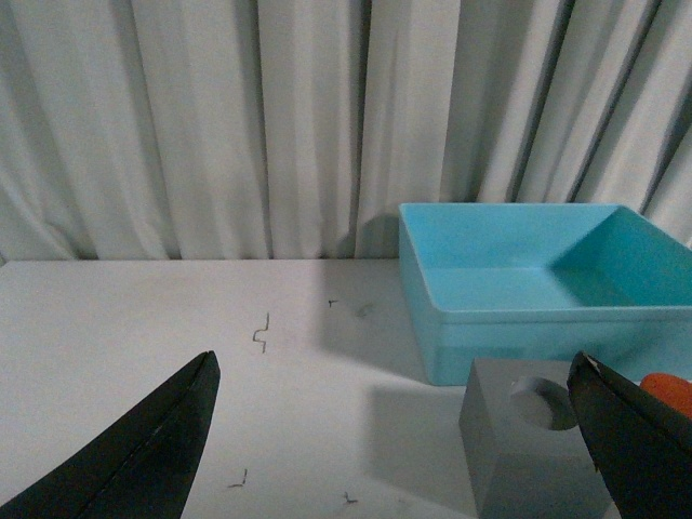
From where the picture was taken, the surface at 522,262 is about 0.63 m away.
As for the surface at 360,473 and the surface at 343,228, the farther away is the surface at 343,228.
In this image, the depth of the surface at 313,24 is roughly 0.46 m.
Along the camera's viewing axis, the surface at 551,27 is 0.48 m out.
